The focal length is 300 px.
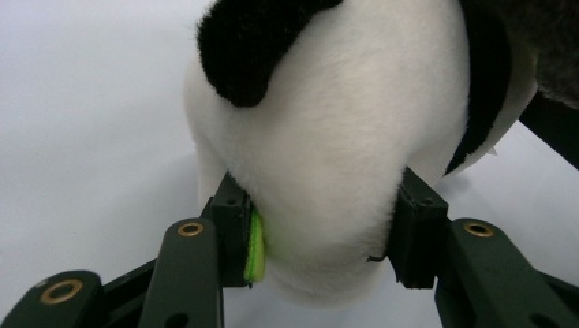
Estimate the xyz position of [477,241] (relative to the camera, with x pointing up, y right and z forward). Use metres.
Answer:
(-0.017, 0.041, 0.065)

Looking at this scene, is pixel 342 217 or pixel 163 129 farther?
pixel 163 129

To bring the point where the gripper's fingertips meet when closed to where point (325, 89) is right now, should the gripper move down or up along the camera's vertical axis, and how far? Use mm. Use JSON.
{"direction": "up", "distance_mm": 31}

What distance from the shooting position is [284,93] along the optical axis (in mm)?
92

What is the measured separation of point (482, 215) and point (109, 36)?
1.101 feet

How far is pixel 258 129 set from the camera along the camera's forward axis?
9.4cm

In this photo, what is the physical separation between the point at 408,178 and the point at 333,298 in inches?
1.83

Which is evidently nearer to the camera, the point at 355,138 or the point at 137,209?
the point at 355,138

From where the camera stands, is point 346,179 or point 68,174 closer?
point 346,179

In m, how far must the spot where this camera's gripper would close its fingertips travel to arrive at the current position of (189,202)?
0.083

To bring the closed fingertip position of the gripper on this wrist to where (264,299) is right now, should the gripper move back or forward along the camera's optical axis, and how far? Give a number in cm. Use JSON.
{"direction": "forward", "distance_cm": 3.7}

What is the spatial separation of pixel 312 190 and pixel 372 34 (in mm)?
55

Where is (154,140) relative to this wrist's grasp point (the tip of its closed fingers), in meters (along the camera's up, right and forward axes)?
(0.022, -0.089, 0.062)

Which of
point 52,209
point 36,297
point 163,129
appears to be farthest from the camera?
point 163,129

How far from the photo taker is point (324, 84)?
0.092 meters

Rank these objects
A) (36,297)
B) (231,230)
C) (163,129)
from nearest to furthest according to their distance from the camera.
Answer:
(36,297) → (231,230) → (163,129)

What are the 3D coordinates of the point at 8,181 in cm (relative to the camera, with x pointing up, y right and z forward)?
(-0.8, -12.7, 13.3)

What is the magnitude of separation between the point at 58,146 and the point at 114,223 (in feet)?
0.166

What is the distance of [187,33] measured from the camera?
0.788 ft

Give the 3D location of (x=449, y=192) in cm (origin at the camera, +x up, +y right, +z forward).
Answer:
(-2.5, 14.5, 26.6)

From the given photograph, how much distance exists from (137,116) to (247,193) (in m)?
0.128

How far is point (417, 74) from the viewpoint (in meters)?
0.103

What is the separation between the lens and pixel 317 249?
0.084 metres

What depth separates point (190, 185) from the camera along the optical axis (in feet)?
0.555

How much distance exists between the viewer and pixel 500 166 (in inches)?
13.16

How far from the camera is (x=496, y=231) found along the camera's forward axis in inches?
2.67

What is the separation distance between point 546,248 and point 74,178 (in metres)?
0.384
